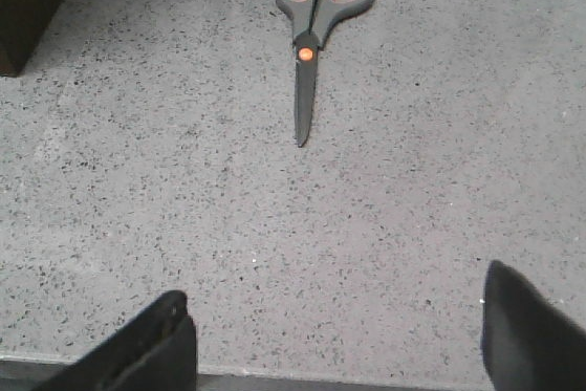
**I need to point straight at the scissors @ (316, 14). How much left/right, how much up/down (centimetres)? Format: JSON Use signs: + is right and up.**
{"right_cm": -1.8, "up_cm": 5.2}

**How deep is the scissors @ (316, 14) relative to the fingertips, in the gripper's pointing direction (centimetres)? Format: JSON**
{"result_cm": 33.1}

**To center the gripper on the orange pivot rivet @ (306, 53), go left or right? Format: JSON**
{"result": "left"}

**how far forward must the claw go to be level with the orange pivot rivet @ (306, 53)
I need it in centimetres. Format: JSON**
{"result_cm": 28.9}

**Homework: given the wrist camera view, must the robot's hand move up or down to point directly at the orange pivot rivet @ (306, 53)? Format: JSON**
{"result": "up"}

